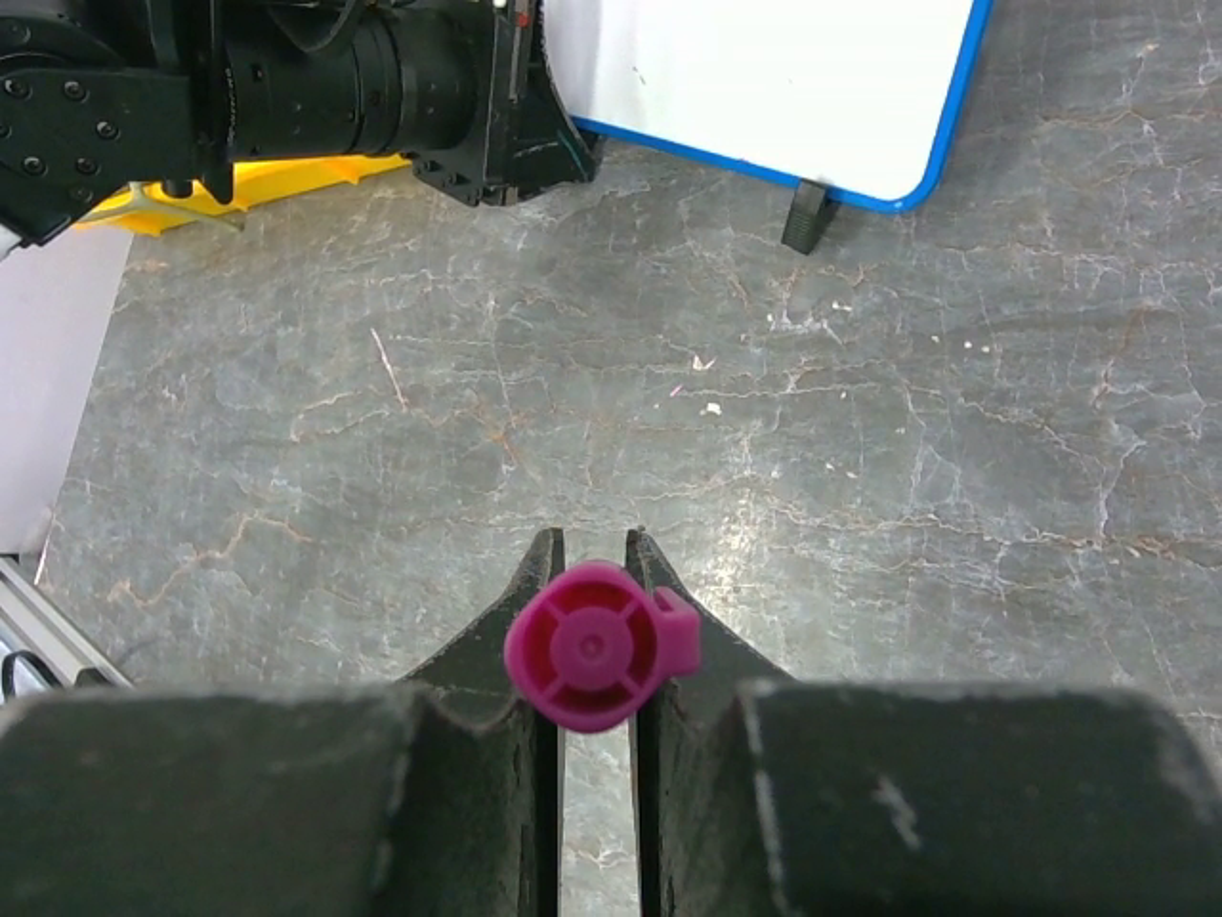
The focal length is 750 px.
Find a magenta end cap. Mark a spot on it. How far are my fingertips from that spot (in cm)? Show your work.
Where the fingertips would meet: pixel (596, 551), depth ~ 14.9 cm
Magenta end cap: pixel (596, 644), depth ~ 7.9 cm
Forward = object depth - fingertip depth = 7.9 - 14.9 = -7.0 cm
Right of the fingertips ~ 0.1 cm
Down from the fingertips ~ 0.1 cm
Total distance = sqrt(forward**2 + right**2 + down**2) = sqrt((-7.0)**2 + 0.1**2 + 0.1**2) = 7.0 cm
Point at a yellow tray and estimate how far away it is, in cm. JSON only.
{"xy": [142, 209], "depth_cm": 54.2}
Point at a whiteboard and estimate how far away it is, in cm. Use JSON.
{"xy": [837, 94], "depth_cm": 31.6}
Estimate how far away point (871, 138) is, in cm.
31.4
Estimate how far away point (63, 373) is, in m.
0.731
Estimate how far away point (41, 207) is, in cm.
23.0
